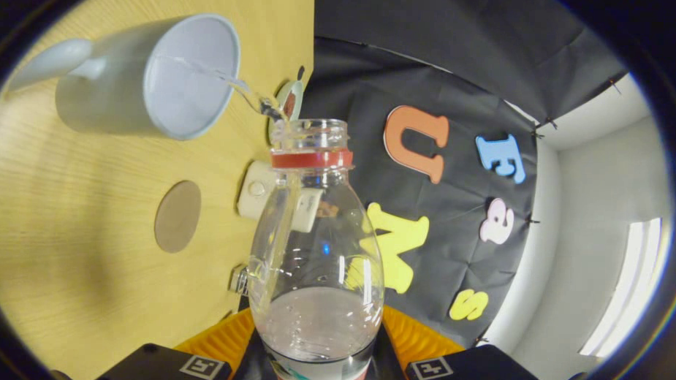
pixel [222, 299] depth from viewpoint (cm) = 48.0
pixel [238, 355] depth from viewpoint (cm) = 7.2
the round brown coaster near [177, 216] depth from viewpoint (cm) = 28.8
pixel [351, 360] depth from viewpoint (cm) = 8.5
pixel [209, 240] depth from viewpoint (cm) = 39.5
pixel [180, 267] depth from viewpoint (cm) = 30.1
